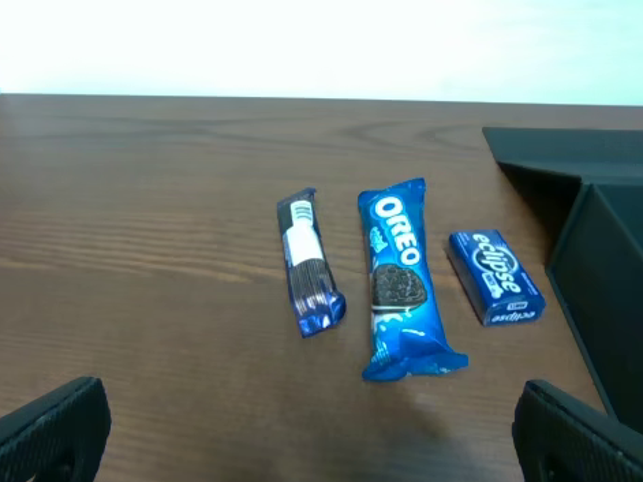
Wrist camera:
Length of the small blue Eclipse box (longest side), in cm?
8
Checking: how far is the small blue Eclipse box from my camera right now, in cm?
29
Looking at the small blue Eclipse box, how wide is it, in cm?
4
